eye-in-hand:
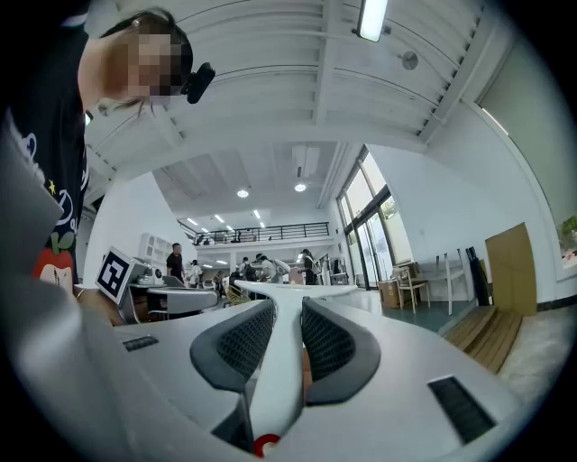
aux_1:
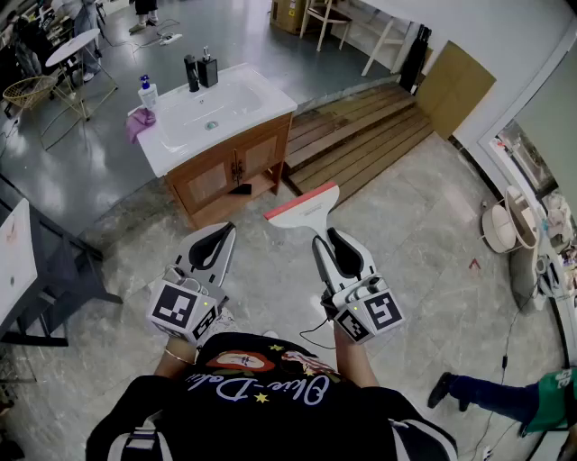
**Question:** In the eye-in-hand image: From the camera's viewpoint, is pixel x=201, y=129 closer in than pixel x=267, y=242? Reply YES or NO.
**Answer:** YES

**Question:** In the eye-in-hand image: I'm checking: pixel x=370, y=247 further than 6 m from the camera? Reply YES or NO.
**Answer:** NO

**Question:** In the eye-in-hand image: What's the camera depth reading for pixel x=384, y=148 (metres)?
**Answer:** Around 2.49 m.

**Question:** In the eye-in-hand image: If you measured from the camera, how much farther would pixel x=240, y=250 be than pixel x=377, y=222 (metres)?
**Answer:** Approximately 2.89 m.

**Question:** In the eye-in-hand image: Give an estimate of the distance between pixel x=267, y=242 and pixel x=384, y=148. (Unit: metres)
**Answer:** Approximately 5.94 m.

